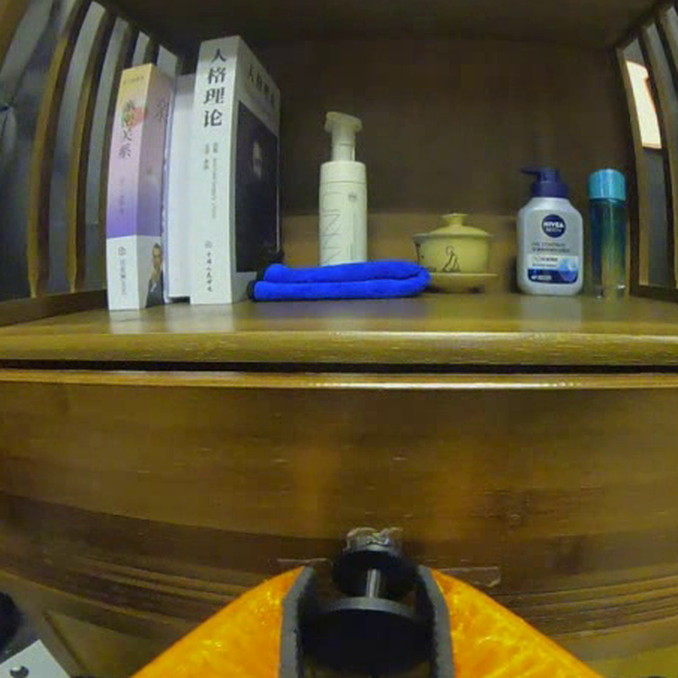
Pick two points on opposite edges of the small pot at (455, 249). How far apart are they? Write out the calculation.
True size ≈ 6.7 cm
Edge pixels: (415, 243), (490, 243)
Apparent size = 490 - 415 = 75 px
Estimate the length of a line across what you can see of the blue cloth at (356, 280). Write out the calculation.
True size ≈ 13.1 cm
Edge pixels: (256, 282), (428, 279)
Apparent size = √((428 - 256)² + (282 - 279)²) = 172 px
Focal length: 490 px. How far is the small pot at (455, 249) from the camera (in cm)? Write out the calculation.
Depth = focal length × true size / apparent size = 490 × 6.7 / 75 = 43.8 cm
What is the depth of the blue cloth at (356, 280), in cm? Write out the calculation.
Depth = focal length × true size / apparent size = 490 × 13.1 / 172 = 37.3 cm
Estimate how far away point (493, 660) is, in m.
0.089
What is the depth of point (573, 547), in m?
0.162
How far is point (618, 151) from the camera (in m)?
0.448
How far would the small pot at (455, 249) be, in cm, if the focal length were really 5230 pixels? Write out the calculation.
Depth = focal length × true size / apparent size = 5230 × 6.7 / 75 = 467.2 cm
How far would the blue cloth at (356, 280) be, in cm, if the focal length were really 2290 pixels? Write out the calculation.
Depth = focal length × true size / apparent size = 2290 × 13.1 / 172 = 174.4 cm
